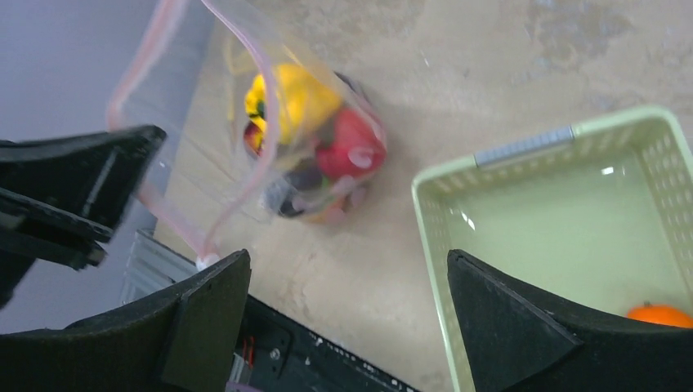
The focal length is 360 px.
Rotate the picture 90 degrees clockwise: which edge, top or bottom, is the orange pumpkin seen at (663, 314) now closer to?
bottom
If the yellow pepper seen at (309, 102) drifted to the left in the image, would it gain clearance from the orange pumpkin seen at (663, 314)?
yes
